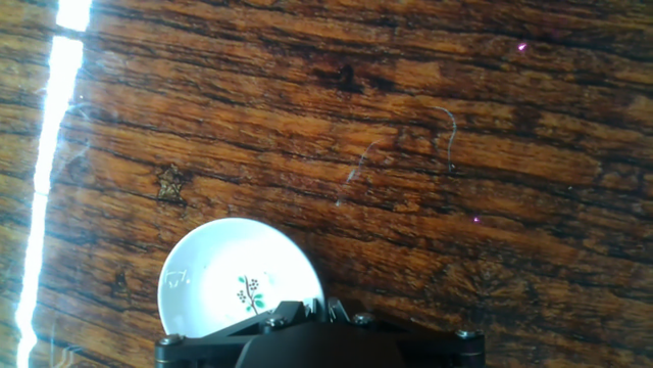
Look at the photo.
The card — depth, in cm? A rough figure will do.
I can't spot any card.
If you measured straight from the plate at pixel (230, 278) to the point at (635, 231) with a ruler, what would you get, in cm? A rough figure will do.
Approx. 22 centimetres
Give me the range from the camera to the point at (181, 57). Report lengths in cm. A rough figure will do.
Approx. 27 centimetres
